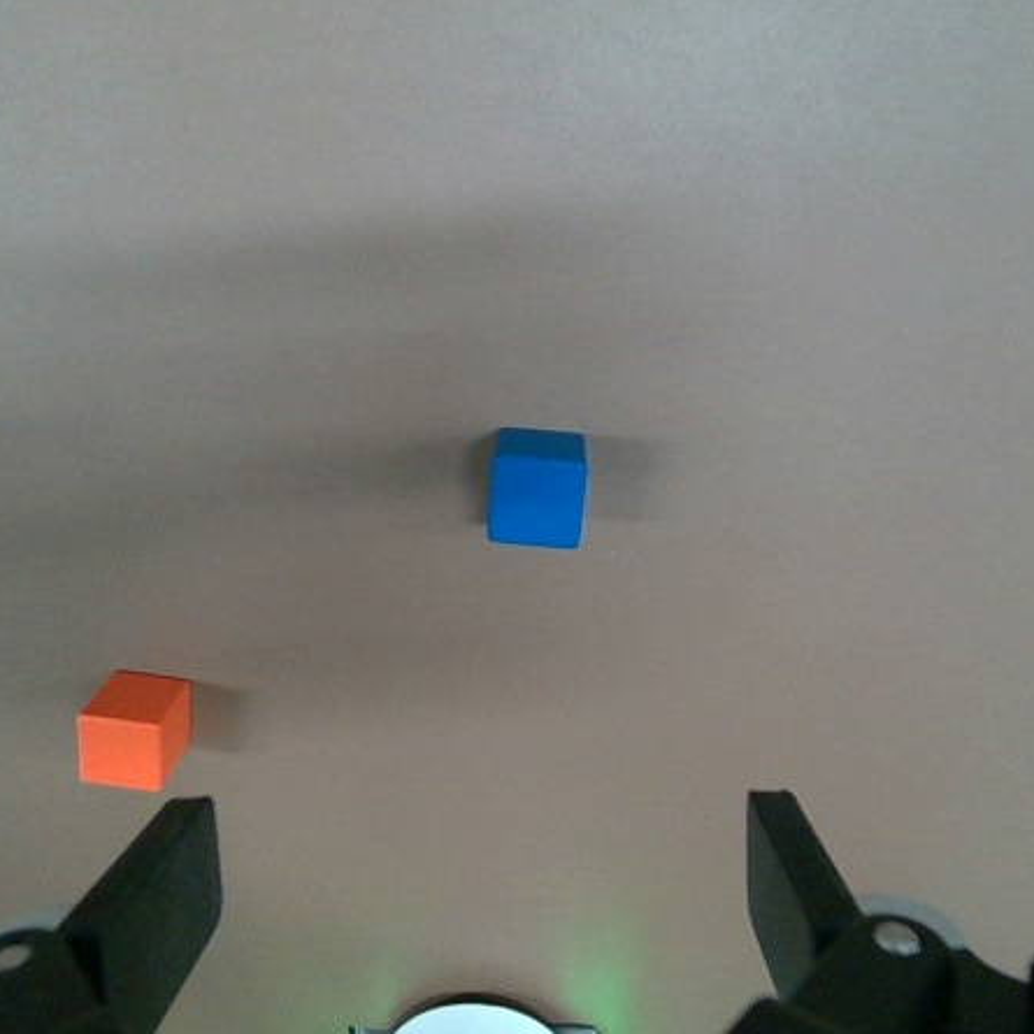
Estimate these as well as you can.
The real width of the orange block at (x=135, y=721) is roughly 6.5 cm.
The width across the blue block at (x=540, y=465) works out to 4.9 cm.
